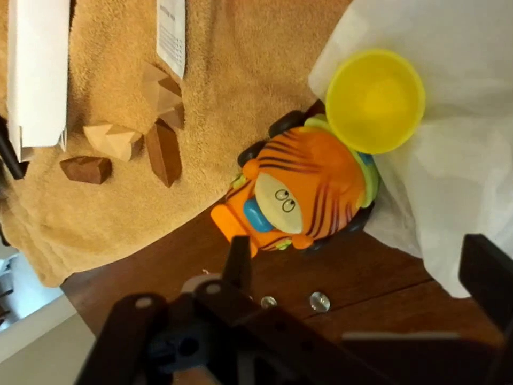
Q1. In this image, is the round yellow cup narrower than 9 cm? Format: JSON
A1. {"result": true}

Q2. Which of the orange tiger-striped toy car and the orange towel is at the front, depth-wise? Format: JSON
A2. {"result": "orange tiger-striped toy car"}

